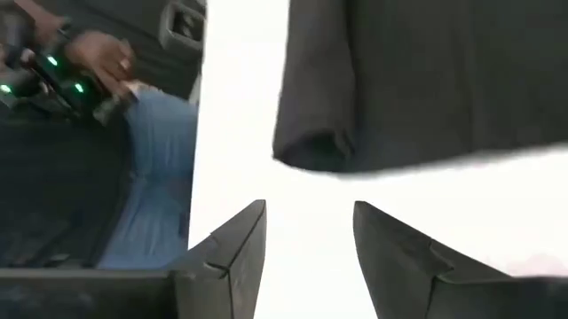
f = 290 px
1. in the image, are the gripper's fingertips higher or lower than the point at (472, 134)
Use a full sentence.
The gripper's fingertips are lower in the image.
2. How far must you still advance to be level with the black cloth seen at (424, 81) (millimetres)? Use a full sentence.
Projected onto the approach axis, the distance from the fingertips to the black cloth seen at (424, 81) comes to 49 mm.
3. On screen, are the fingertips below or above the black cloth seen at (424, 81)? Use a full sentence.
In the 2D image, the fingertips are below the black cloth seen at (424, 81).
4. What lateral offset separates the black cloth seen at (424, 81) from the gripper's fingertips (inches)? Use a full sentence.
For the fingers to line up with the black cloth seen at (424, 81), the hand should shift 2.3 in to the right.
